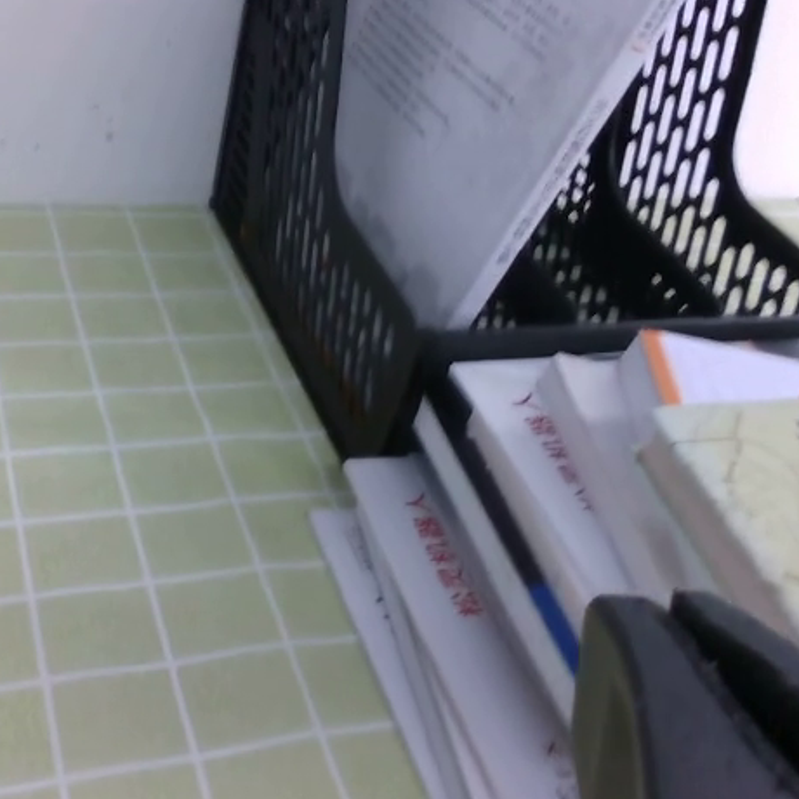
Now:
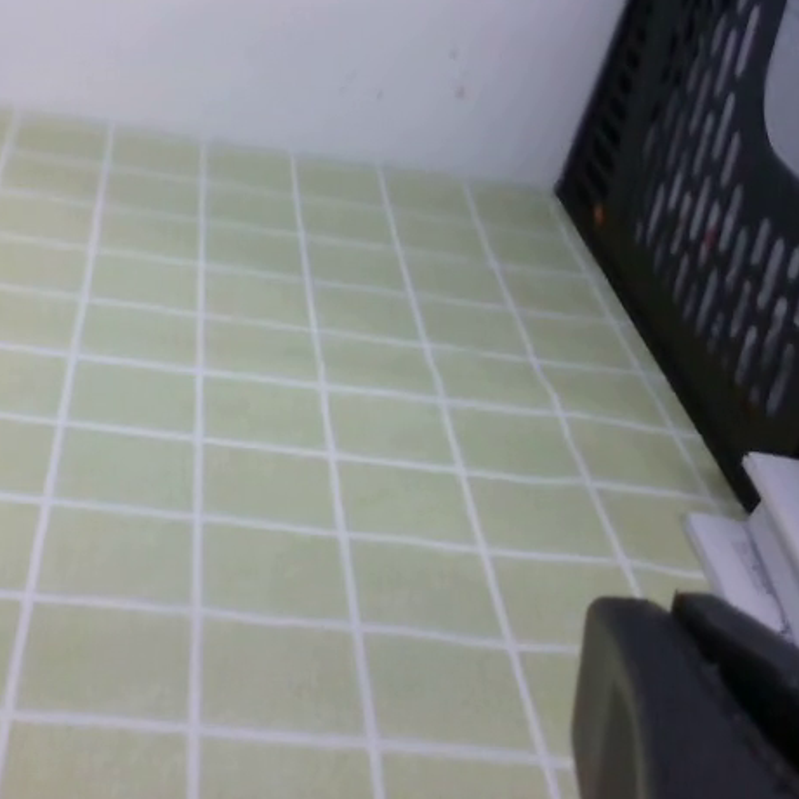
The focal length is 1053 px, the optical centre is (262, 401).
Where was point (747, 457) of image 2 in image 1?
[345, 463]
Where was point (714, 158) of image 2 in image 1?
[310, 204]
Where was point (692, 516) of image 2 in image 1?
[312, 513]
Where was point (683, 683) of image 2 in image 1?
on the gripper
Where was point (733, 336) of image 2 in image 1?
[338, 354]
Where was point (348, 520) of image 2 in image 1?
[35, 582]
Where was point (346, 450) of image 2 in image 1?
[32, 514]
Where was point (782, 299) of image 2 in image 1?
[363, 330]
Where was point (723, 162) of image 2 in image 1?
[315, 209]
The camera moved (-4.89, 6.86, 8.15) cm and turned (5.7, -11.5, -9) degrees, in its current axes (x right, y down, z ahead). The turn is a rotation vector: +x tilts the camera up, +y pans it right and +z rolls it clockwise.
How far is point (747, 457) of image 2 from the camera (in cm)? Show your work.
Match in image 1: (345, 463)
Lens distortion: small
Corrected for the turn = (345, 463) rotated by (-5.7, 11.5, 9) degrees = (546, 603)
Parallax in x = 546 - 747 = -201 px
Pixels from centre = 546 - 262 = 284 px
Depth = (focal length × move right - pixels from centre × move ahead) / parallax = (1053 × (-4.89) - 284 × 8.15) / (-201) = (-5149.17 - 2314.6) / (-201) = -7463.77 / (-201) = 37.1 cm
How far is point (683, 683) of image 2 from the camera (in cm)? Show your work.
Match in image 1: it moves with the camera, so can't triangulate
Depth ≈ 9.2 cm
